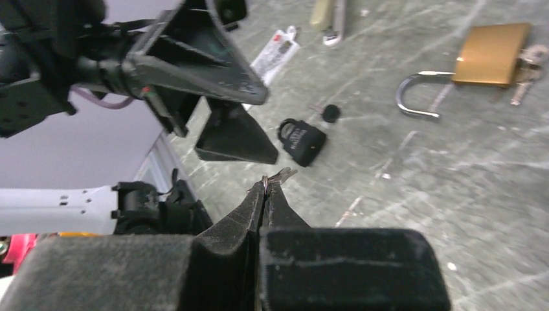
In the photo, the stapler at (332, 21) appears, relative to the small key at (534, 72), more to the left.
the depth move for the stapler at (332, 21) to reach the small key at (534, 72), relative to the camera, is closer
Carrying the small key at (534, 72) to the black KAIJING padlock at (302, 137) means a horizontal move to the left in the frame.
For the small key at (534, 72) versus the stapler at (332, 21) in the camera frame, the vertical direction is down.
the black KAIJING padlock at (302, 137) is the destination; in depth from the camera, the small key at (534, 72) goes farther
The answer for where the black KAIJING padlock at (302, 137) is vertically in the image relative to the small key at (534, 72) is down.
